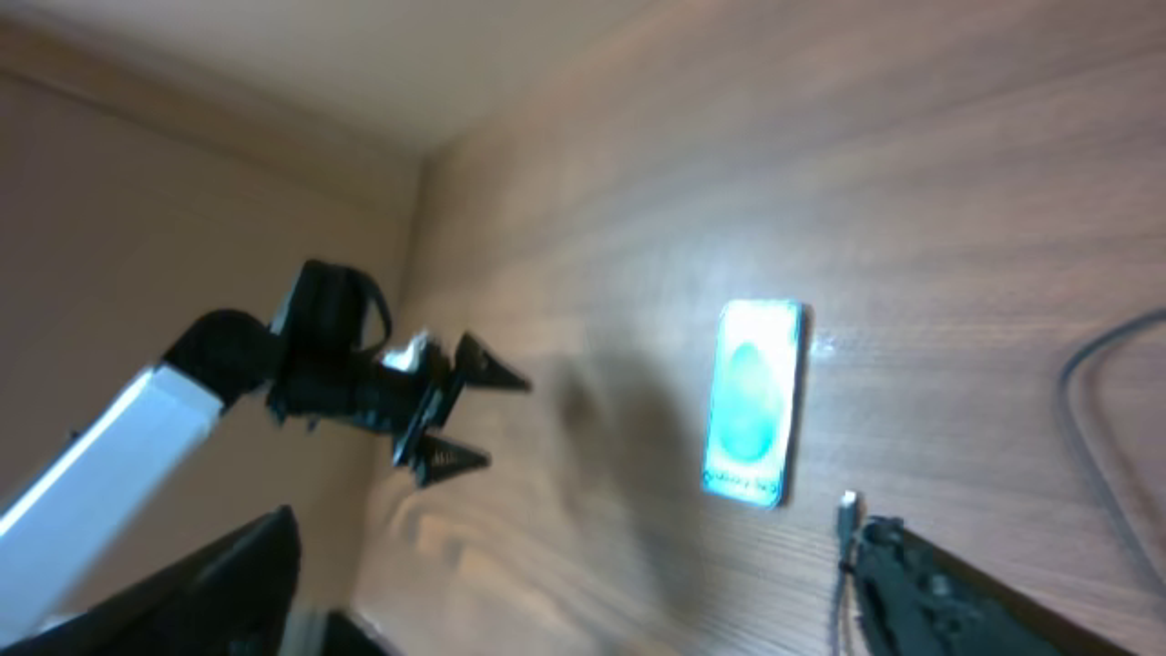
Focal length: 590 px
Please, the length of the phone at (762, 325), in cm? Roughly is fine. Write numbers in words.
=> fifteen centimetres
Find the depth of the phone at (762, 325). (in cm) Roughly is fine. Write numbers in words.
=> forty-five centimetres
